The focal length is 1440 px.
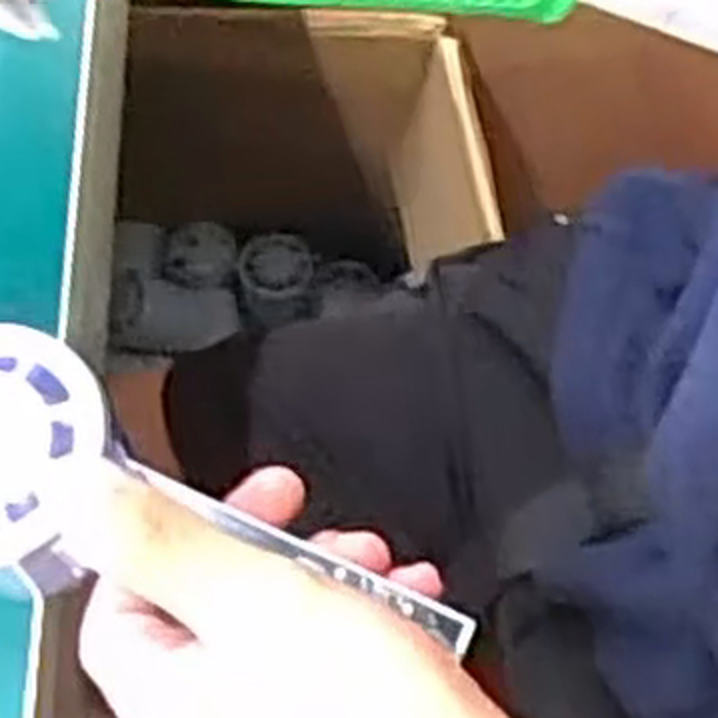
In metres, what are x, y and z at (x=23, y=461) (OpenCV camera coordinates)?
(-0.080, 0.023, 0.350)

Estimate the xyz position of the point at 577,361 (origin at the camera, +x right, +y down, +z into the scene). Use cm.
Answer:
(8.6, 0.0, 57.6)

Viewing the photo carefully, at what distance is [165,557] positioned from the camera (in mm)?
325

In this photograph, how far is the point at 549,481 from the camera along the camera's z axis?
1.840 ft

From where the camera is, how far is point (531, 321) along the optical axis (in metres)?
0.599

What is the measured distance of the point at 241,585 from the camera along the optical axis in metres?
0.320

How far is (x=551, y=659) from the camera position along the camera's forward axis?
0.558 meters

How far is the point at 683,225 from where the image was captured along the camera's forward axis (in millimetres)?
567

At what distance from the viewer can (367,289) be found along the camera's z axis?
1096 millimetres

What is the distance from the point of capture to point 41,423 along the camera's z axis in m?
0.354

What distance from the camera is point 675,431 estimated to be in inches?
16.77
